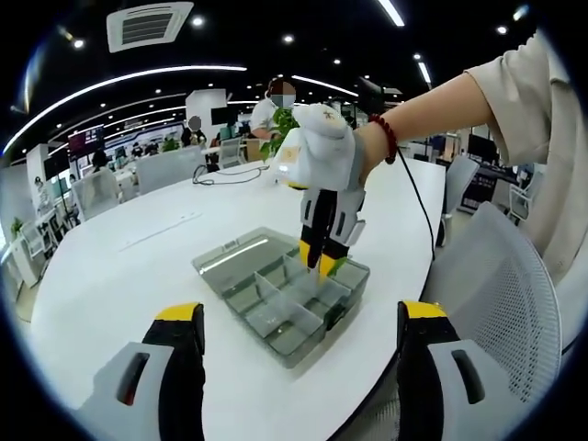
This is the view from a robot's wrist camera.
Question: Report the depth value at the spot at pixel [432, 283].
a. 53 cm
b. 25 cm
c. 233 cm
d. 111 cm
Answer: b

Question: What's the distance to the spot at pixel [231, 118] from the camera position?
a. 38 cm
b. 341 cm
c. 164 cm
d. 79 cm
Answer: b

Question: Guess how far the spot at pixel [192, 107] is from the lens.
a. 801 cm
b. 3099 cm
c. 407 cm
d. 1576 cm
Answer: c

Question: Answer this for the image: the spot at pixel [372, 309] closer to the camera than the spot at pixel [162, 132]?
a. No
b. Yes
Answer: b

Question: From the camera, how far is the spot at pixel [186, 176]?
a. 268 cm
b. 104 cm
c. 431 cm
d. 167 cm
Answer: b

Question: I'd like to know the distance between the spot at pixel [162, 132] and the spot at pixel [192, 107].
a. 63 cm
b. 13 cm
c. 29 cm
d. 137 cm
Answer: d

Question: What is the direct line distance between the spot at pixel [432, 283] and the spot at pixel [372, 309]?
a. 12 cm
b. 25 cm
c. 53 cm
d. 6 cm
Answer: a

